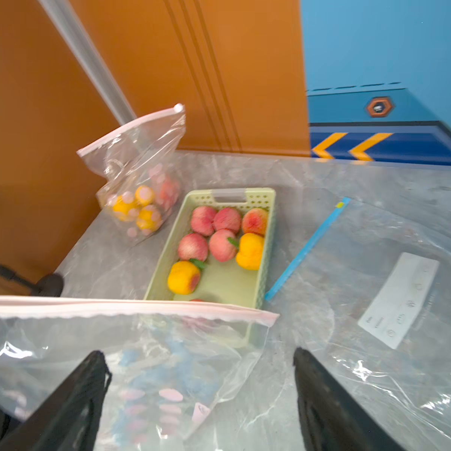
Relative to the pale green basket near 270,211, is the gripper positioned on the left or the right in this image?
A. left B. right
A
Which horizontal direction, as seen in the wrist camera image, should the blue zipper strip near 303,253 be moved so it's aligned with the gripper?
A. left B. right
A
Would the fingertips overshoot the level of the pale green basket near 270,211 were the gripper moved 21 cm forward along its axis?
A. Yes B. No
B
